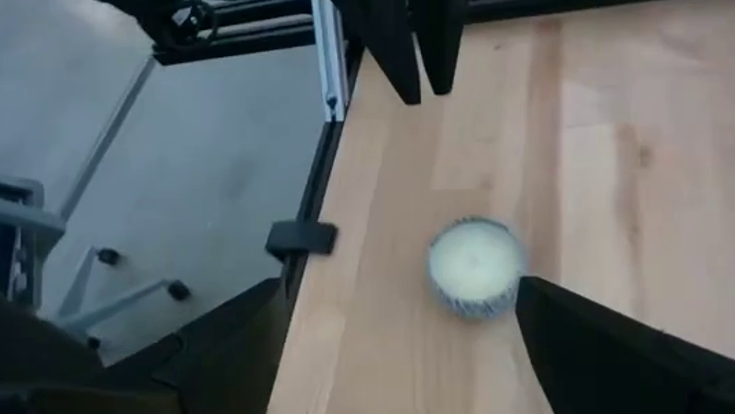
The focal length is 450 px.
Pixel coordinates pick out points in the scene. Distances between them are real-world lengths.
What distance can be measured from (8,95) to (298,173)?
2.17 m

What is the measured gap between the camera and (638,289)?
0.860 ft

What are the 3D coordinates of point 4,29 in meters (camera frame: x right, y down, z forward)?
(-2.510, -1.227, 3.007)

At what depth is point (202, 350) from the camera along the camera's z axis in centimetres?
6.7

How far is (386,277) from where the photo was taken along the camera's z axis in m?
0.32

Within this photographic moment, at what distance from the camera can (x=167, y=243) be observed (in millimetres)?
1547

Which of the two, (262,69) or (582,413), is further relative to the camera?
(262,69)

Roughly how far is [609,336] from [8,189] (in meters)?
1.38

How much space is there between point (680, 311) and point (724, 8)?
0.24 meters

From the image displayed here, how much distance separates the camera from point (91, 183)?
1.86 metres

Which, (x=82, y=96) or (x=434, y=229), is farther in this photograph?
(x=82, y=96)

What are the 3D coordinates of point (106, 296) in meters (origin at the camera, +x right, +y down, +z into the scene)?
(-0.916, 0.315, 1.510)

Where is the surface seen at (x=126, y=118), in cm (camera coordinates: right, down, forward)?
(-110.9, -40.6, 201.2)

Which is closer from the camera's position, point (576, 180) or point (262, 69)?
point (576, 180)

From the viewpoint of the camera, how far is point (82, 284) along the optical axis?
1.47m

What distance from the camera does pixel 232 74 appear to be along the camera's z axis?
6.293 ft

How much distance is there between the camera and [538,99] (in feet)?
1.15

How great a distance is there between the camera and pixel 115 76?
223.3 centimetres

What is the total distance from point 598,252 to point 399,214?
13.6 centimetres

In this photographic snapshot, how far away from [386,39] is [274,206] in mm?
1320

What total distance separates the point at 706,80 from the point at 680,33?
0.05 meters

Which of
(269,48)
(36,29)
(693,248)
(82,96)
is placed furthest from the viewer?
(36,29)

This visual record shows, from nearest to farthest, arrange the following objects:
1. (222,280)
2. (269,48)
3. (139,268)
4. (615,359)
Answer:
(615,359) < (269,48) < (222,280) < (139,268)
